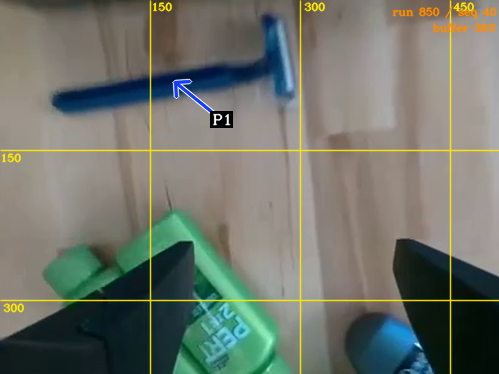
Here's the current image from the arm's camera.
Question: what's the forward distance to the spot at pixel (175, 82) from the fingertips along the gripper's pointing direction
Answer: The along-axis distance from the fingertips to the spot at pixel (175, 82) works out to 89 millimeters.

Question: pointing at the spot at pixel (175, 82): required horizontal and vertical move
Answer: Depth aside, aligning with the spot at pixel (175, 82) needs a move of 52 millimeters left and 38 millimeters up.

